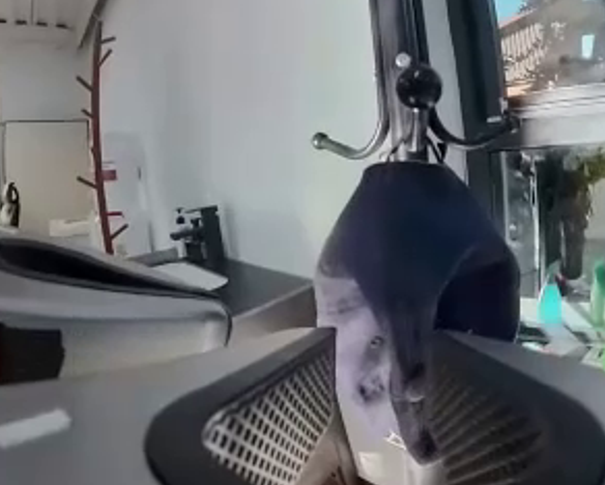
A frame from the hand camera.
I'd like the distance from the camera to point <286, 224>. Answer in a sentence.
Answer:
The camera's distance to point <286, 224> comes out to 0.781 m.
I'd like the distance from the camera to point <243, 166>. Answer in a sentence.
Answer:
The camera's distance to point <243, 166> comes out to 0.872 m.
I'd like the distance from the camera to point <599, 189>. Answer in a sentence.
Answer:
The camera's distance to point <599, 189> comes out to 0.515 m.
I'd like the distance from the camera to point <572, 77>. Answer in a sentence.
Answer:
The camera's distance to point <572, 77> comes out to 0.448 m.
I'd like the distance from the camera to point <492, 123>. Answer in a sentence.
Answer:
The camera's distance to point <492, 123> comes out to 0.592 m.
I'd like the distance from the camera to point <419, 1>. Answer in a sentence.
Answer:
The camera's distance to point <419, 1> comes out to 0.208 m.
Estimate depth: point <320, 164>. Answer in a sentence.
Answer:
The estimated depth of point <320, 164> from the camera is 0.660 m.
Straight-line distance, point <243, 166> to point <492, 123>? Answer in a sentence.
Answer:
The distance of point <243, 166> from point <492, 123> is about 0.664 m.
